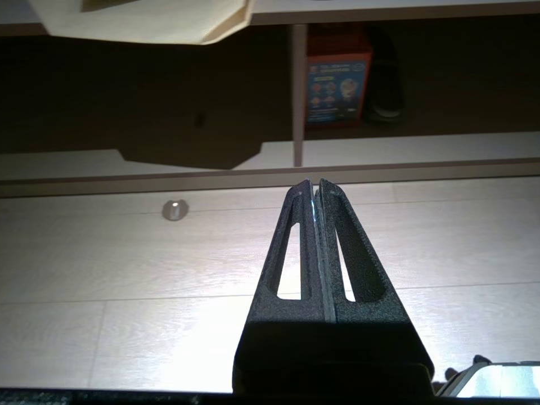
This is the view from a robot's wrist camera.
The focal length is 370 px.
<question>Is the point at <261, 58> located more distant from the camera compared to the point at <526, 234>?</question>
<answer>Yes.</answer>
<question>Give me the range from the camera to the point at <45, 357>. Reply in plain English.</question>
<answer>Close to 68.6cm.</answer>
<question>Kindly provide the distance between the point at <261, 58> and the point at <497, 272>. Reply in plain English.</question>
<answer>Close to 73.5cm.</answer>
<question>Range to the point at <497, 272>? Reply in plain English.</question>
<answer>Around 71.2cm.</answer>
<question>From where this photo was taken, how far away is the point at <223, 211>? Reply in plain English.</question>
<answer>It's about 81.7cm away.</answer>
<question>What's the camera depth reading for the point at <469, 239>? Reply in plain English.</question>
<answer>Estimated at 75.1cm.</answer>
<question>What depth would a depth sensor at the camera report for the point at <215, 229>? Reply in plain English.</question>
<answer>Estimated at 79.6cm.</answer>
